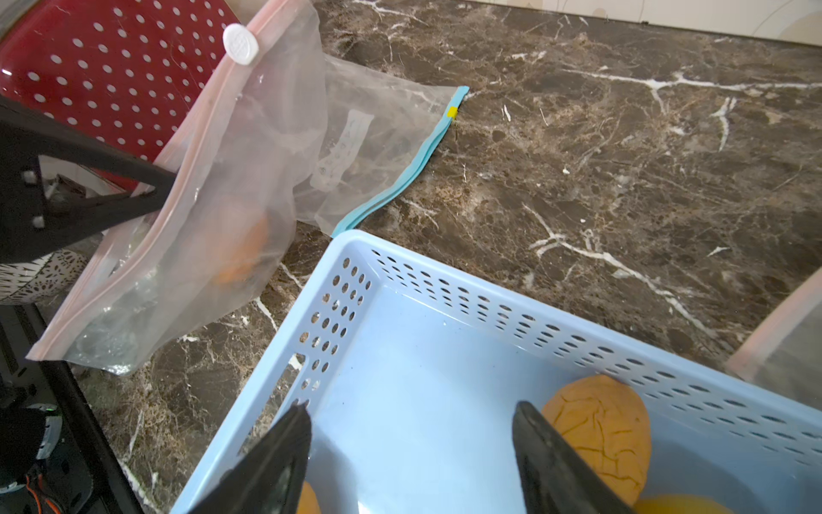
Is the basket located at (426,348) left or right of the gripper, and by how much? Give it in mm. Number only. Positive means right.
+13

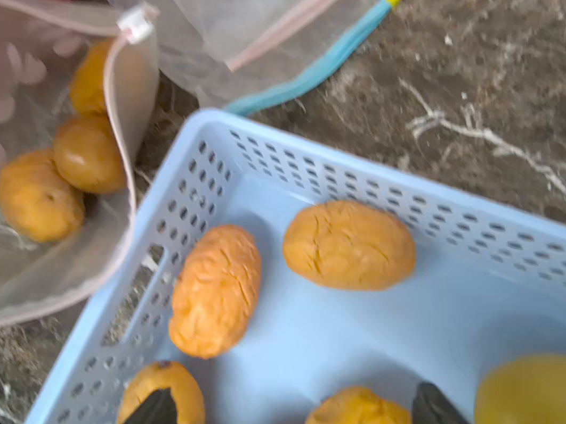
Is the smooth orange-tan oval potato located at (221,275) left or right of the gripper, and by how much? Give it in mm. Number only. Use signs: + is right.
-49

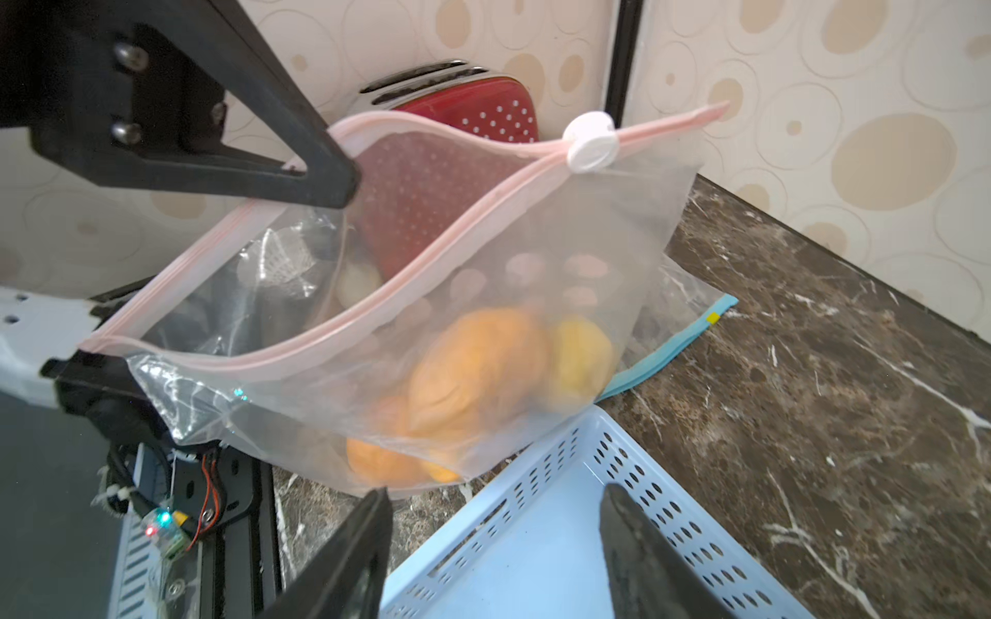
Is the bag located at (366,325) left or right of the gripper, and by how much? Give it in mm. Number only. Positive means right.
-48

